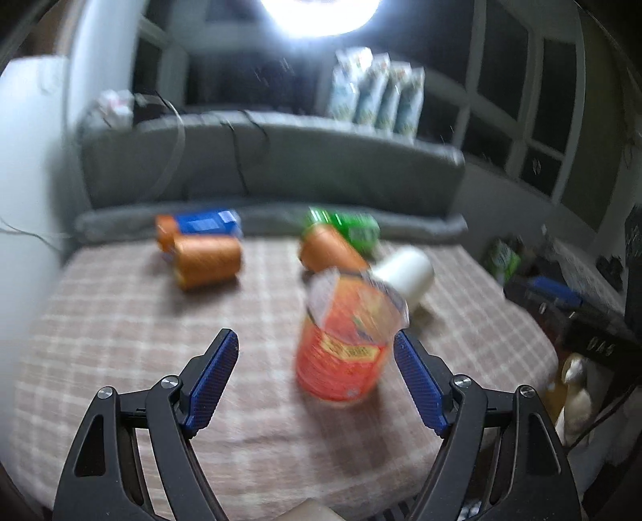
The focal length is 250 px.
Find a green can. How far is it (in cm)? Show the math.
Pixel: (360, 229)
Edge pixels: (312, 208), (378, 240)
Size in pixels = √((378 − 312)² + (240 − 208)²) = 73 px
True size ≈ 12.0 cm
Distance from the camera = focal length × true size / size in pixels = 250 × 12.0 / 73 = 41.1 cm
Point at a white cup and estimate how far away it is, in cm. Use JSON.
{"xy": [409, 270], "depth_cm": 28.3}
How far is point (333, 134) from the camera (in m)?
0.394
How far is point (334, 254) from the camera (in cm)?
31.6
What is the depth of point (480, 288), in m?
0.396
